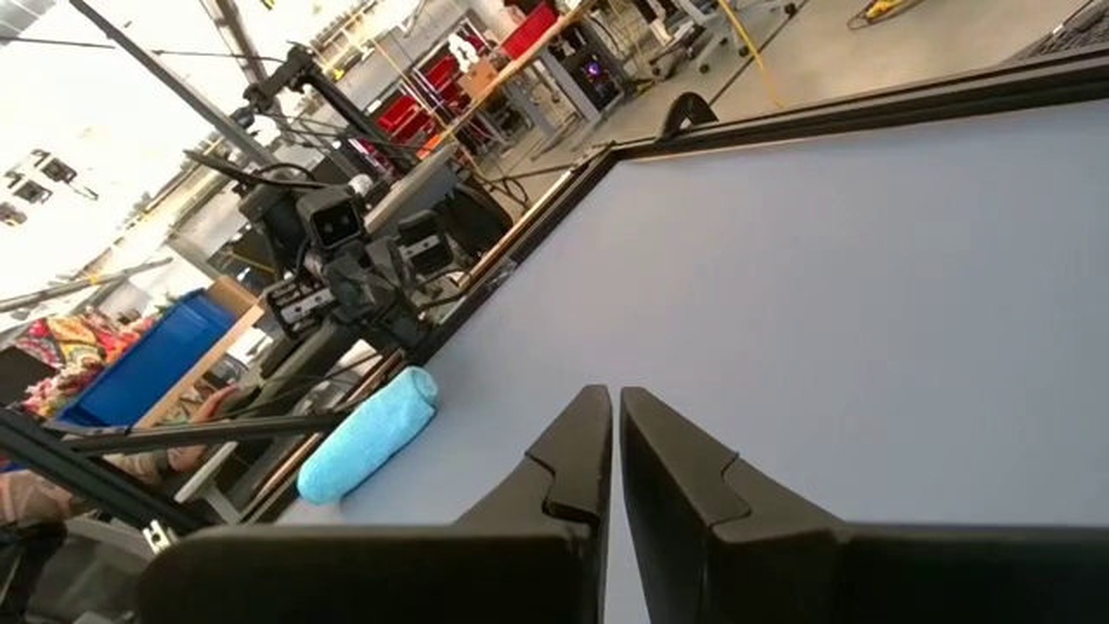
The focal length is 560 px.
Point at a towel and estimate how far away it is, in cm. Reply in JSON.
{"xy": [387, 422], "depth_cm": 59.7}
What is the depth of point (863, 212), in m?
0.365
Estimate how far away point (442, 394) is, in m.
0.654
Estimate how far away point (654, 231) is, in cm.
57.5
